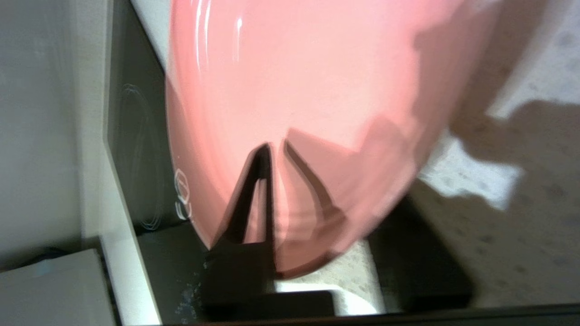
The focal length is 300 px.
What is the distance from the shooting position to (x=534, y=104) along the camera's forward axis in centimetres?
8.4

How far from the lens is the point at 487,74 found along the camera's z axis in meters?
0.09

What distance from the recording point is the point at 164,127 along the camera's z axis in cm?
28.1

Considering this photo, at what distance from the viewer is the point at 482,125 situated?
0.09 m

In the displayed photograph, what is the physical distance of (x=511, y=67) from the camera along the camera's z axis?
0.09 metres

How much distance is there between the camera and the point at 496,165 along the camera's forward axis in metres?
0.09

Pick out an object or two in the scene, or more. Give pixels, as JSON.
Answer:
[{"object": "bench", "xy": [521, 226]}]

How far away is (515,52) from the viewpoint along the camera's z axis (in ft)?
0.28
